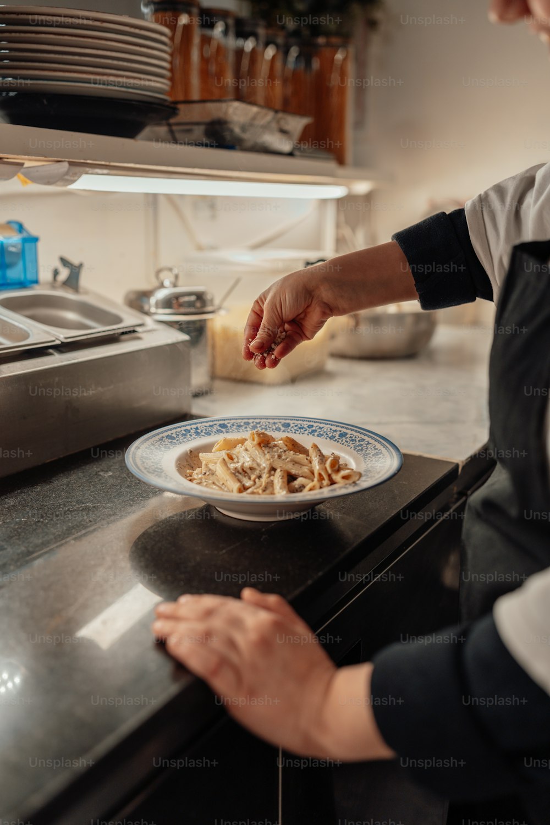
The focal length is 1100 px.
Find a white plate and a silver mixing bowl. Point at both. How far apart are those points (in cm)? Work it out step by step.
White plate: pixel (262, 507), depth: about 118.0 cm
Silver mixing bowl: pixel (383, 334), depth: about 207.2 cm
Offset in the image plane: about 33.1 cm
Depth offset = 207.2 - 118.0 = 89.2 cm
Distance = sqrt(offset in the image plane^2 + depth offset^2) = sqrt(33.1^2 + 89.2^2) = 95.1 cm
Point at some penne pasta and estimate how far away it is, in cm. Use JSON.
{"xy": [264, 466], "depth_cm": 123.8}
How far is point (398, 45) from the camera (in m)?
2.508
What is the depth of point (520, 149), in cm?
239.0
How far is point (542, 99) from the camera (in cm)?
232.5
